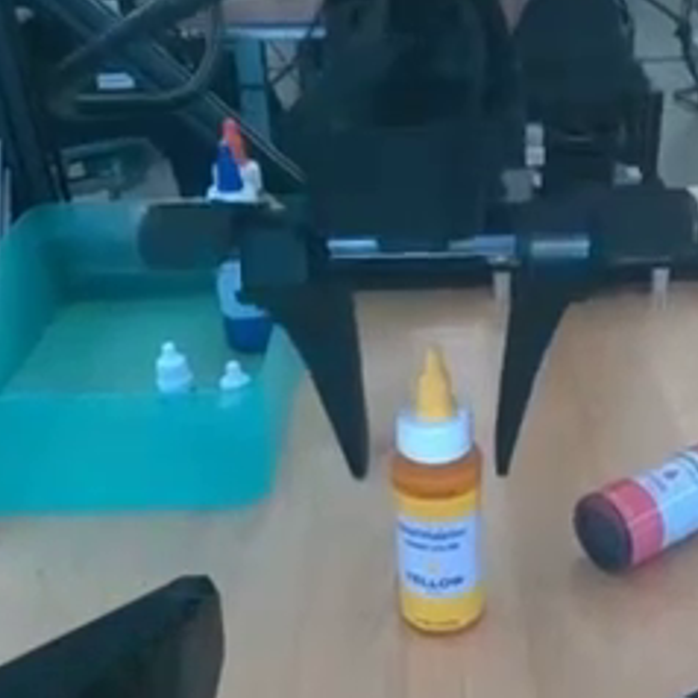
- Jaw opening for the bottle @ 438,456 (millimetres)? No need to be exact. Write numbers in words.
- thirty-one millimetres
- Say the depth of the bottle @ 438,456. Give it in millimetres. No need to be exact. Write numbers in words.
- three hundred thirty-four millimetres
